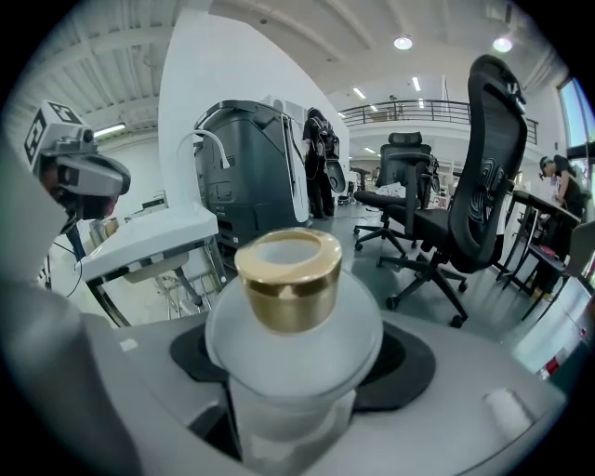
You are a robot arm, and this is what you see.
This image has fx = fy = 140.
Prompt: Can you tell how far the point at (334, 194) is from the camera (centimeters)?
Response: 207.2 cm

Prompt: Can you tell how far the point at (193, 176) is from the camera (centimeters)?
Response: 78.5 cm

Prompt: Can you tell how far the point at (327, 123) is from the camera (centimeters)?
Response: 144.6 cm

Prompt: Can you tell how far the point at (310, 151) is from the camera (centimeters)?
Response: 155.7 cm

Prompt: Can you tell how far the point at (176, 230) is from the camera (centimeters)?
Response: 31.0 cm

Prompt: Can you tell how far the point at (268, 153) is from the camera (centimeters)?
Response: 69.5 cm

